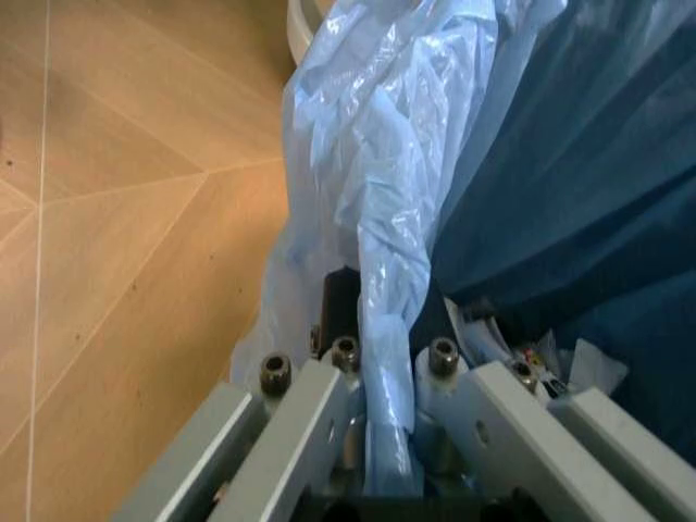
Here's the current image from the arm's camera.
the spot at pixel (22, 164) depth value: 440 mm
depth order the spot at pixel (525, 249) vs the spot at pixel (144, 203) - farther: The spot at pixel (144, 203)
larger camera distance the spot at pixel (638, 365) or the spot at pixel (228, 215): The spot at pixel (228, 215)
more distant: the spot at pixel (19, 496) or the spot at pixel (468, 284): The spot at pixel (19, 496)
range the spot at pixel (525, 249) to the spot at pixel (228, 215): 367 mm
